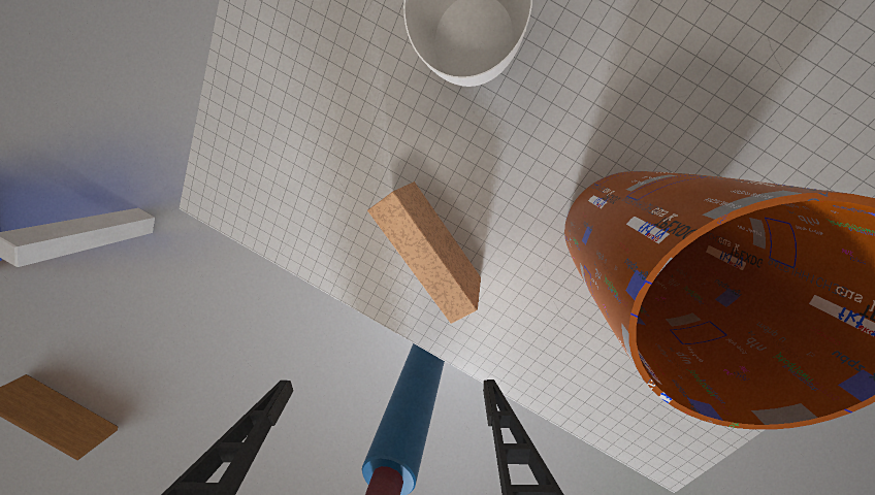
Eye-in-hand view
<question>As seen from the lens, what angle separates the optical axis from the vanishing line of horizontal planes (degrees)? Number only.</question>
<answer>69</answer>
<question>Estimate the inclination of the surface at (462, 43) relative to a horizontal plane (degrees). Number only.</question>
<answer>0</answer>
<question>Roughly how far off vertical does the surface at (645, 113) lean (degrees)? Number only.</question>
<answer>90</answer>
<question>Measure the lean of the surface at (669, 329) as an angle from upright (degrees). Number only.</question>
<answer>2</answer>
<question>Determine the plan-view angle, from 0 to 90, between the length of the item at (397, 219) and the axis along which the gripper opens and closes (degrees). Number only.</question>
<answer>56</answer>
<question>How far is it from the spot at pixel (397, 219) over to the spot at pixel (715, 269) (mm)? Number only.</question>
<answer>280</answer>
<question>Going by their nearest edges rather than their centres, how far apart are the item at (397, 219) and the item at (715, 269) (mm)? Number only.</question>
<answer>99</answer>
